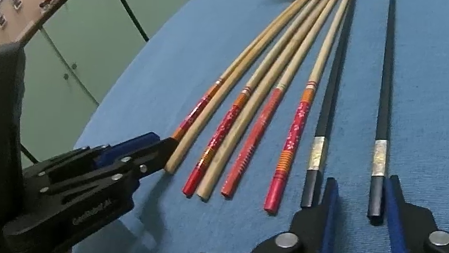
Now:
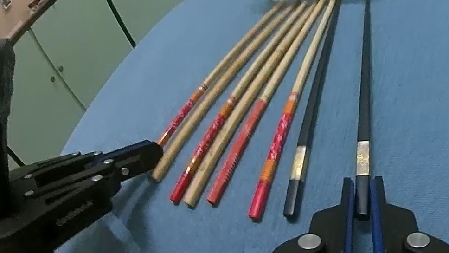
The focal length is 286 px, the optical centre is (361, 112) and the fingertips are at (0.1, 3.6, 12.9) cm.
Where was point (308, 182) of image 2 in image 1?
[326, 174]
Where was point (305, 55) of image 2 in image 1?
[323, 43]
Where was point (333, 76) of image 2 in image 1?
[352, 64]
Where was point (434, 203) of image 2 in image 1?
out of view
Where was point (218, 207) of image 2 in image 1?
[232, 199]
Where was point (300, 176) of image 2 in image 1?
[319, 167]
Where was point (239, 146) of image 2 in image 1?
[254, 137]
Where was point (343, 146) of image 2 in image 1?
[362, 136]
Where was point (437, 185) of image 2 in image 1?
out of view
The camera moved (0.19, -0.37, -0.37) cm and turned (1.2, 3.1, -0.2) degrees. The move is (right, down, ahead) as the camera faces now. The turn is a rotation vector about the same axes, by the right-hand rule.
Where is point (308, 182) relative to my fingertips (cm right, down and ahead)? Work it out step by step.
In image 1: (326, 174)
Lens distortion: small
With the camera's turn undone = (326, 174) rotated by (-1.2, -3.1, 0.2) degrees = (310, 181)
Disparity in x = 310 − 308 = 2 px, too small to triangulate
Depth ≈ 14.3 cm
Right of the camera = (x − centre x) × depth / focal length = (308 − 361) × 14.3 / 286 = -2.7 cm
Down from the camera = (y − centre y) × depth / focal length = (182 − 112) × 14.3 / 286 = 3.5 cm
From the fingertips = (right, down, depth) − fingertips = (-2.7, 3.5, 14.3) − (0.1, 3.6, 12.9) = (-2.8, -0.1, 1.4) cm
Between the fingers? maybe
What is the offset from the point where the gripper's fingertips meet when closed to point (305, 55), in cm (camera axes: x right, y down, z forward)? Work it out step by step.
In image 1: (323, 43)
Lens distortion: small
With the camera's turn undone = (323, 43) rotated by (-1.2, -3.1, 0.2) degrees = (308, 49)
Disparity in y = 49 − 55 = -6 px, too small to triangulate
Depth ≈ 21.5 cm
Right of the camera = (x − centre x) × depth / focal length = (305 − 361) × 21.5 / 286 = -4.2 cm
Down from the camera = (y − centre y) × depth / focal length = (55 − 112) × 21.5 / 286 = -4.3 cm
From the fingertips = (right, down, depth) − fingertips = (-4.2, -4.3, 21.5) − (0.1, 3.6, 12.9) = (-4.3, -7.9, 8.6) cm
Between the fingers? no
